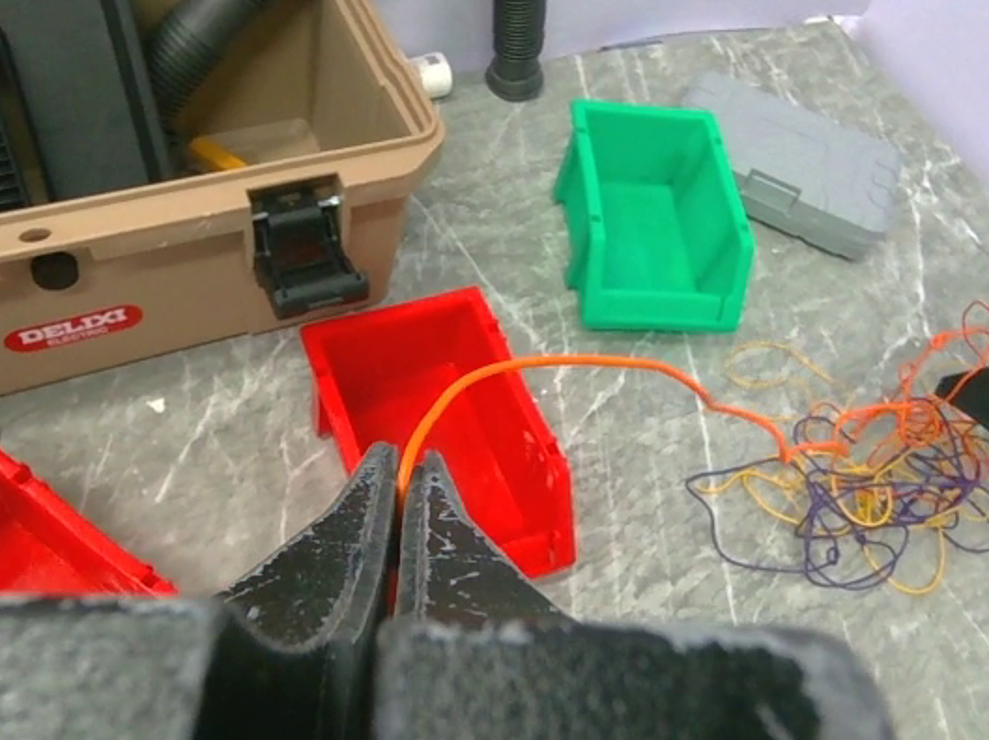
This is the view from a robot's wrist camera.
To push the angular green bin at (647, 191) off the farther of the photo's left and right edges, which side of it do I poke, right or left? right
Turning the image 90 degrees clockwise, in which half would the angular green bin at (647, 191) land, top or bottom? bottom
